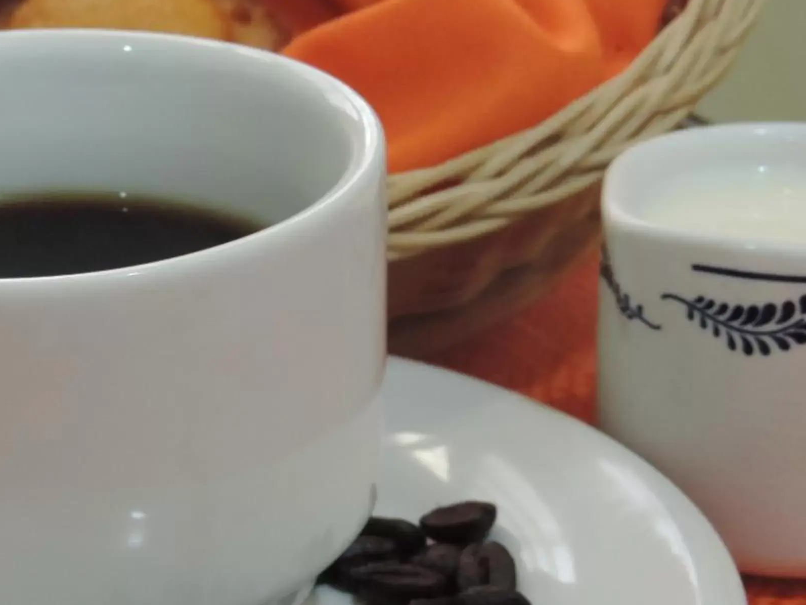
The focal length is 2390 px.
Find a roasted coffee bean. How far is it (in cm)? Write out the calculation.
Pixel: (396, 584)
Opposite edges: (346, 588), (450, 582)
Size in pixels = √((450 - 346)² + (588 - 582)²) = 104 px
True size ≈ 1.3 cm
Distance from the camera = focal length · true size / size in pixels = 2390 · 1.3 / 104 = 29.9 cm
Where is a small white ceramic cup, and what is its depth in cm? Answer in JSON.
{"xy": [9, 389], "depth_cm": 25.3}
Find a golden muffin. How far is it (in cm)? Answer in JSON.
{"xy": [136, 5], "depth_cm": 37.7}
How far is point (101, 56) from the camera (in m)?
0.309
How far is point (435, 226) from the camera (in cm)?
34.2
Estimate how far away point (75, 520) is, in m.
0.258
